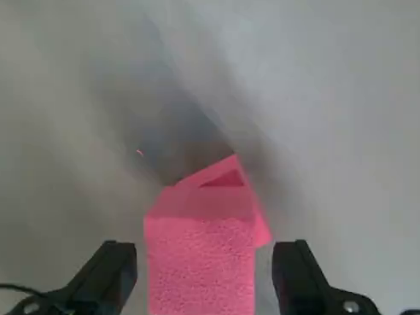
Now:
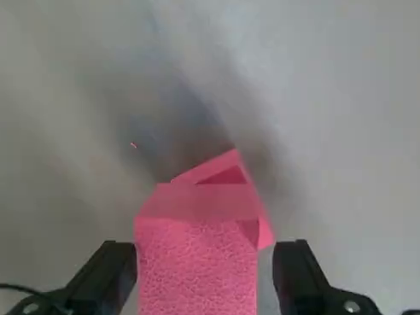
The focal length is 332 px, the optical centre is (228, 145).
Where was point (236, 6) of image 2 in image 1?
[235, 19]
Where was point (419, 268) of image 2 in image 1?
[410, 267]
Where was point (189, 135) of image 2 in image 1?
[191, 140]
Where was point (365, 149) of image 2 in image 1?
[357, 154]
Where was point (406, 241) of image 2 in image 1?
[397, 241]
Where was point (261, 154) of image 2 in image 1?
[259, 159]
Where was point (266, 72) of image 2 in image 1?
[263, 80]
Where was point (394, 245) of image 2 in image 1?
[386, 245]
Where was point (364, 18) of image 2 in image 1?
[355, 30]
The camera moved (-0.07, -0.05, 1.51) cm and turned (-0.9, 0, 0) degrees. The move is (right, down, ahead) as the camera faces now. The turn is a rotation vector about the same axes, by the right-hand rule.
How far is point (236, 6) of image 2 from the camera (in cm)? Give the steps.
Same point in image 1: (235, 19)
Lens distortion: small
Corrected for the turn = (235, 19) rotated by (0.9, 0, 0) degrees = (235, 13)
Shift in y = 13 - 6 = 7 px, too small to triangulate
Depth ≈ 25.4 cm
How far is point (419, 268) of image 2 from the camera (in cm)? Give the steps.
Same point in image 1: (410, 267)
Lens distortion: small
Corrected for the turn = (410, 267) rotated by (0.9, 0, 0) degrees = (409, 261)
Shift in x = 409 - 419 = -10 px
Pixels from centre = 409 - 228 = 181 px
Depth = (focal length * move right - pixels from centre * move ahead) / shift = (332 * (-0.07) - 181 * 1.51) / (-10) = (-23.24 - 273.31) / (-10) = -296.55 / (-10) = 29.7 cm
